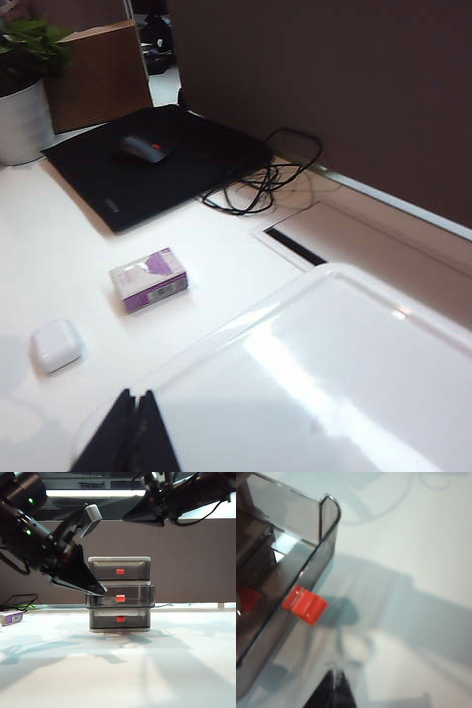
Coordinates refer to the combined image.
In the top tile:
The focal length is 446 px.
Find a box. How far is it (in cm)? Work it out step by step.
Pixel: (149, 280)
Opposite edges: (117, 293), (182, 266)
Apparent size = sqrt((182 - 117)**2 + (293 - 266)**2) = 70 px
True size ~ 7.5 cm
Depth = focal length * true size / apparent size = 446 * 7.5 / 70 = 47.8 cm
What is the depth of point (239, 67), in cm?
66.1
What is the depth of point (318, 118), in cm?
55.9
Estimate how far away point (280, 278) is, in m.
0.48
